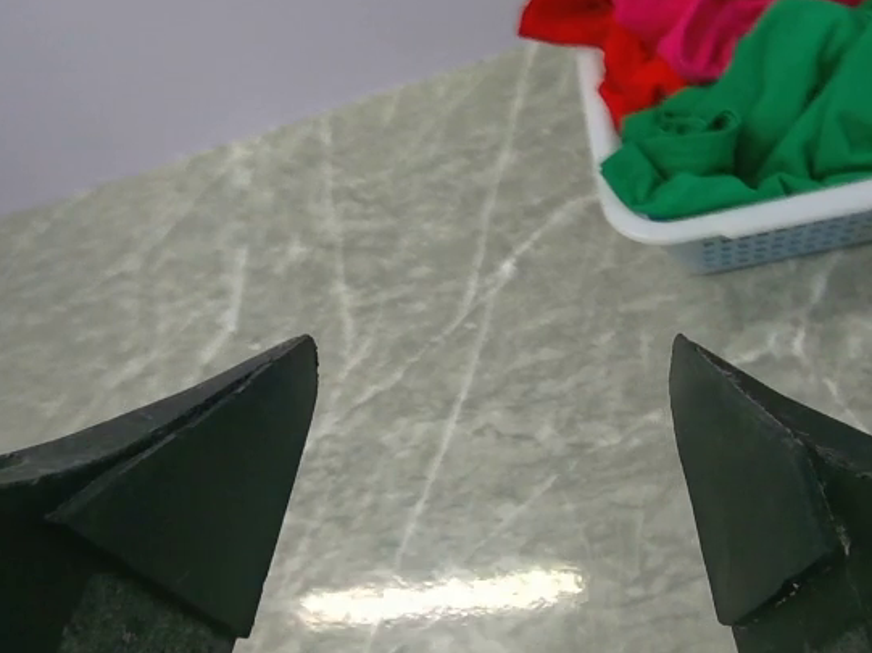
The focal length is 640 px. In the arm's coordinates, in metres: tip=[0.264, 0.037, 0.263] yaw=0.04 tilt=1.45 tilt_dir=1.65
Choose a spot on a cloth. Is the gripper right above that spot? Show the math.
Cloth: at (834, 94)
Spot straight below the gripper: (662, 544)
Gap right in the image ~ 0.133 m
Gap up in the image ~ 0.200 m
Image right, in the arm's axes = (cos(yaw), sin(yaw)) = (cos(0.04), sin(0.04)) = (0.999, 0.040)
Image up, in the arm's axes = (-sin(yaw), cos(yaw)) = (-0.040, 0.999)
Move = gap right * image right + gap up * image up = 0.133 * (0.999, 0.040) + 0.200 * (-0.040, 0.999) = (0.125, 0.205) m
New position = tip + move = (0.264, 0.037) + (0.125, 0.205) = (0.389, 0.242) m
Distance to move = sqrt(0.125**2 + 0.205**2) = 0.240 m
Lined up (within 0.02 m)? 0.240 >= 0.02, so no
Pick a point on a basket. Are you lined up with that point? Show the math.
Basket: at (819, 210)
Spot straight below the gripper: (662, 544)
Gap right in the image ~ 0.112 m
Gap up in the image ~ 0.137 m
Image right, in the arm's axes = (cos(yaw), sin(yaw)) = (cos(0.04), sin(0.04)) = (0.999, 0.040)
Image up, in the arm's axes = (-sin(yaw), cos(yaw)) = (-0.040, 0.999)
Move = gap right * image right + gap up * image up = 0.112 * (0.999, 0.040) + 0.137 * (-0.040, 0.999) = (0.106, 0.141) m
New position = tip + move = (0.264, 0.037) + (0.106, 0.141) = (0.370, 0.178) m
Distance to move = sqrt(0.106**2 + 0.141**2) = 0.176 m
Lined up (within 0.02 m)? 0.176 >= 0.02, so no
